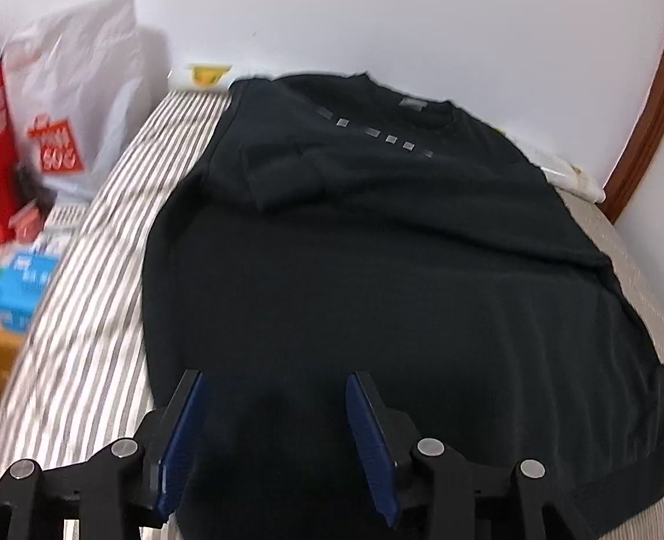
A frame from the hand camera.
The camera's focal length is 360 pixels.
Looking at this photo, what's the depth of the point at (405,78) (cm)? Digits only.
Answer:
52.2
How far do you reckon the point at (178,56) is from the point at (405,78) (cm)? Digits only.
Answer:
36.1
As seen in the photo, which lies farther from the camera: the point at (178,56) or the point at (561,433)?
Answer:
point at (178,56)
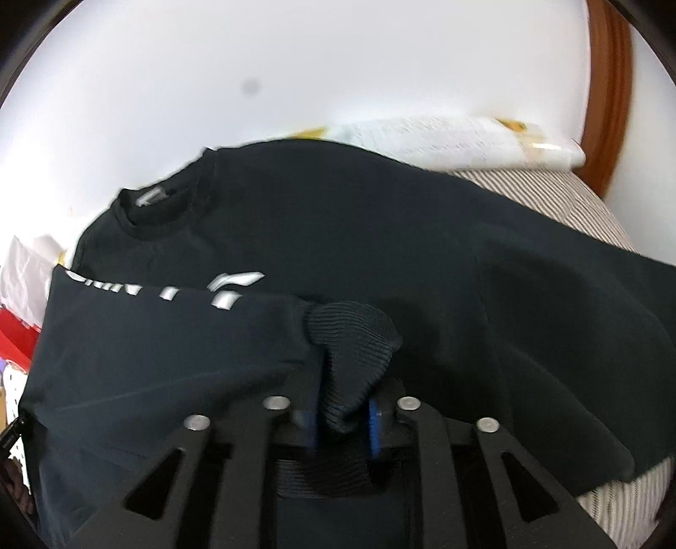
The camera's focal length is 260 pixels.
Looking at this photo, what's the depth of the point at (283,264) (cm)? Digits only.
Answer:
18.1
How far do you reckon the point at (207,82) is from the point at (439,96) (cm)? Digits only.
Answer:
24.7
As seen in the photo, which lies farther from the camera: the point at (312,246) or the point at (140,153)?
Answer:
point at (140,153)
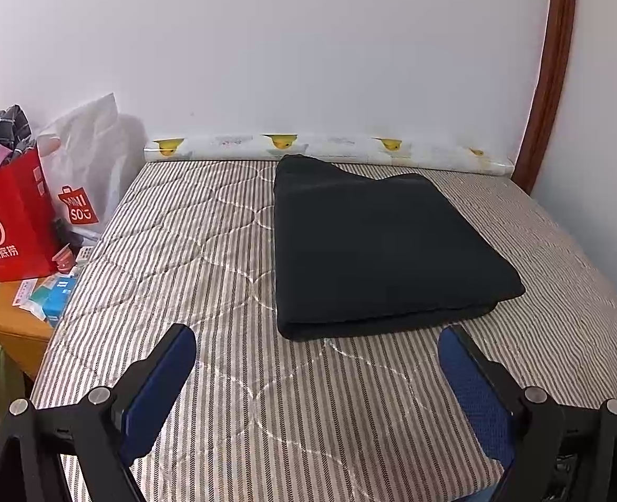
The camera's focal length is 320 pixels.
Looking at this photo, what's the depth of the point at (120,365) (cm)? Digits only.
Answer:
27.5
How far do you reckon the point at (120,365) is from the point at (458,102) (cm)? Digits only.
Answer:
82.8
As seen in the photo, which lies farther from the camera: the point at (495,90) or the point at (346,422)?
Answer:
point at (495,90)
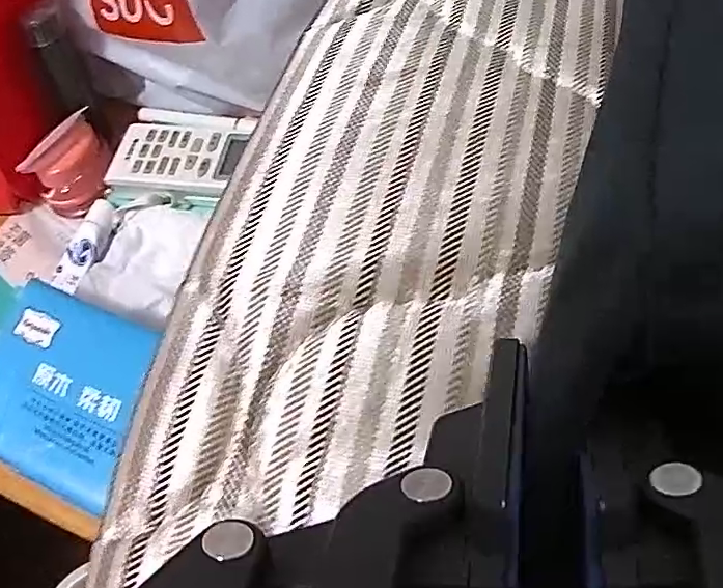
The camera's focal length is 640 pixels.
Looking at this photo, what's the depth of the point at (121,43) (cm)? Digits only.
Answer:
34.5
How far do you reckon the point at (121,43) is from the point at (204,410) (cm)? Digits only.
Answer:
29.5
